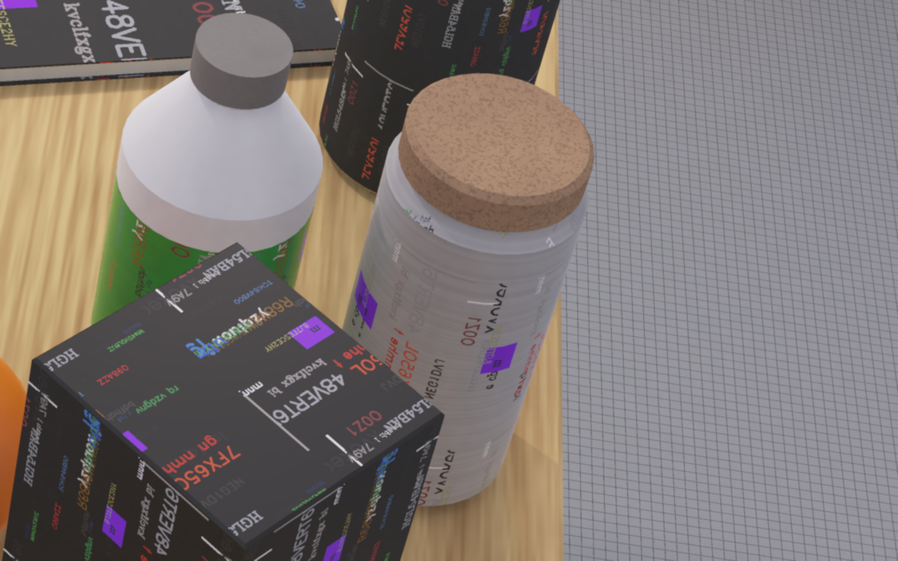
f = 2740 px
**Question:** So how far away from us is the jar seen at 471,260 in this picture in cm?
**Answer:** 82.4

**Question:** Which is the closer of the two, the spot at 298,510 or the spot at 644,369?
**Answer:** spot at 298,510

**Question:** The spot at 165,329 — depth in cm?
**Answer:** 67.2

**Question:** If you measured from the camera, how much farther would the spot at 685,145 be than the spot at 274,163 in cm?
**Answer:** 169.6

**Question:** Judging from the image, how far is the spot at 165,329 from the spot at 685,145 in cm?
**Answer:** 189.7

**Question:** Could you estimate how far the spot at 222,274 is from the camera in cm?
**Answer:** 69.0

